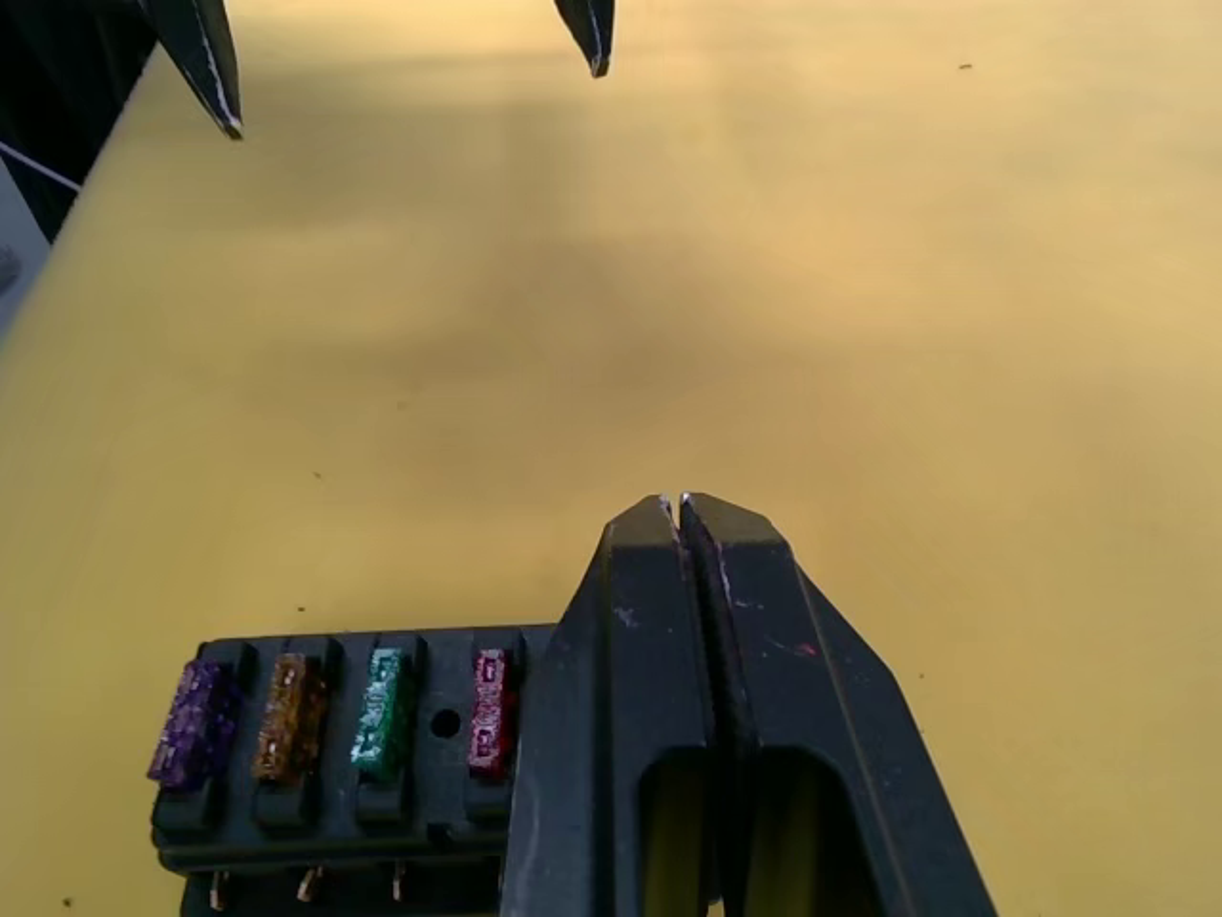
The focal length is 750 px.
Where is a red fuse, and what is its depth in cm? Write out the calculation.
Position in the image: (493, 725)
Edges: (489, 780), (497, 651)
Apparent size = sqrt((497 - 489)^2 + (780 - 651)^2) = 129 px
Actual size ≈ 2.1 cm
Depth = focal length * actual size / apparent size = 750 * 2.1 / 129 = 12.2 cm
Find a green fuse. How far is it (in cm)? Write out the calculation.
Position in the image: (379, 749)
Edges: (374, 780), (400, 651)
Apparent size = sqrt((400 - 374)^2 + (780 - 651)^2) = 132 px
Actual size ≈ 2.1 cm
Depth = focal length * actual size / apparent size = 750 * 2.1 / 132 = 11.9 cm
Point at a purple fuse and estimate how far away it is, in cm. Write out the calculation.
Position in the image: (201, 725)
Edges: (179, 790), (221, 665)
Apparent size = sqrt((221 - 179)^2 + (790 - 665)^2) = 132 px
Actual size ≈ 2.0 cm
Depth = focal length * actual size / apparent size = 750 * 2.0 / 132 = 11.4 cm
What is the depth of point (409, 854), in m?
0.122
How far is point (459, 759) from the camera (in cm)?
12.5
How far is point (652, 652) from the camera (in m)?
0.065
